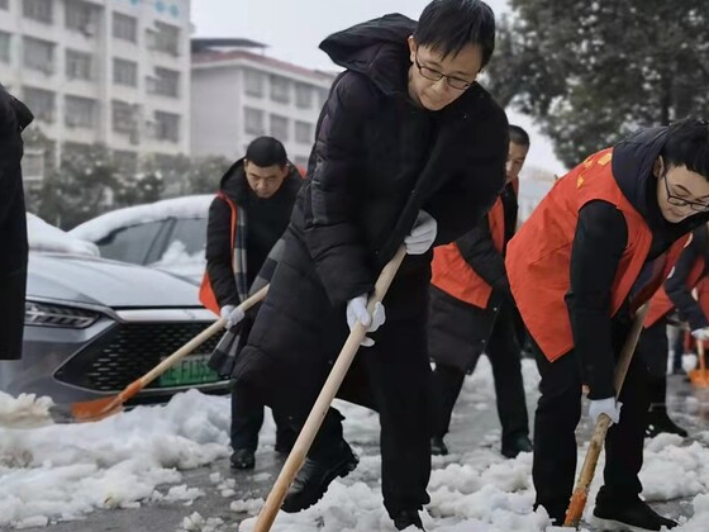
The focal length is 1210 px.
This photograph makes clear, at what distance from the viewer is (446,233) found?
3.63m

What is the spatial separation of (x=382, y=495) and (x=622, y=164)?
1288mm

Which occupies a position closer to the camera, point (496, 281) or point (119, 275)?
point (496, 281)

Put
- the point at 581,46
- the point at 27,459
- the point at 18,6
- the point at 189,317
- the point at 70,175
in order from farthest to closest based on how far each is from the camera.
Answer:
the point at 18,6, the point at 70,175, the point at 581,46, the point at 189,317, the point at 27,459

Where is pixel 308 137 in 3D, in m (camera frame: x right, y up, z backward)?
(-2.97, 8.19, -77.18)

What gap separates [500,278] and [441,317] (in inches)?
14.3

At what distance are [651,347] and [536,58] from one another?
585 inches

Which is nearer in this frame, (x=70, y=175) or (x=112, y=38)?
(x=70, y=175)

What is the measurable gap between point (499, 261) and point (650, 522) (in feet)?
5.72

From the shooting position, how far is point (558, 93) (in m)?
21.4

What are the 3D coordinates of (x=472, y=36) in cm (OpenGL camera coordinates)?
(31, 60, -321)

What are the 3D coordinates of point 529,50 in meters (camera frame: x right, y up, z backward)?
(3.03, 3.73, -21.16)

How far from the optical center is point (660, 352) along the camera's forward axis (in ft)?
23.0

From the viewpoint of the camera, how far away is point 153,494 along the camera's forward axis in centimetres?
480

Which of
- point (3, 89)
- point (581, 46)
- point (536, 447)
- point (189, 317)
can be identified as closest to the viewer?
point (3, 89)

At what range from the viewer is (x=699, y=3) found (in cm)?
1973

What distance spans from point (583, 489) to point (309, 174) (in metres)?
1.38

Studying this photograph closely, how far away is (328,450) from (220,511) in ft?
1.80

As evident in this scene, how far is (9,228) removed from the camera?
3.50m

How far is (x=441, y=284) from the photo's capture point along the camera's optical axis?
5.67 m

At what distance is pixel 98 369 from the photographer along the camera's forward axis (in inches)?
236

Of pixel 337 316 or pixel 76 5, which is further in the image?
pixel 76 5

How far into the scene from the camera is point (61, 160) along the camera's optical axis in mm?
40911
